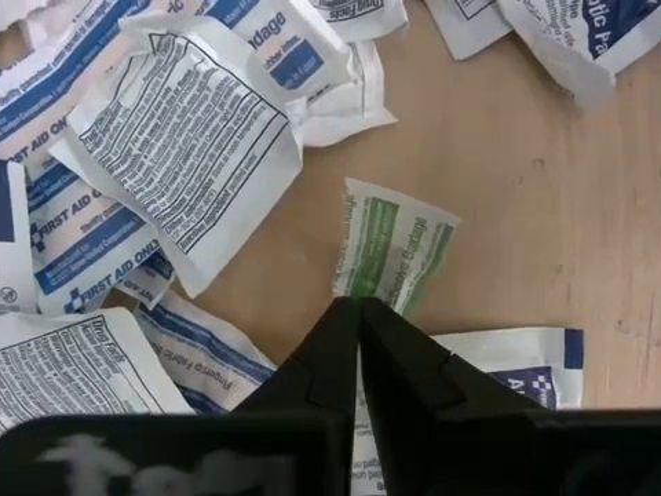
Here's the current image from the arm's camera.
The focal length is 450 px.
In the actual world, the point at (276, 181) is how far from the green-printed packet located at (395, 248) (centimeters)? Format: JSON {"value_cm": 3.7}
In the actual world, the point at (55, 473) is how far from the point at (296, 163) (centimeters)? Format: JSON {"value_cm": 6.2}
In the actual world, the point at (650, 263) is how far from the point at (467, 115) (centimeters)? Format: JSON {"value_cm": 5.7}
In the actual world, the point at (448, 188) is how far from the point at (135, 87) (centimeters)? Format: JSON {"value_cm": 7.2}
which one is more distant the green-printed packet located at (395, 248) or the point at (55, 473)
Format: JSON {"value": "green-printed packet located at (395, 248)"}
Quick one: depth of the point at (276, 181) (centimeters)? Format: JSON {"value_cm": 8.6}
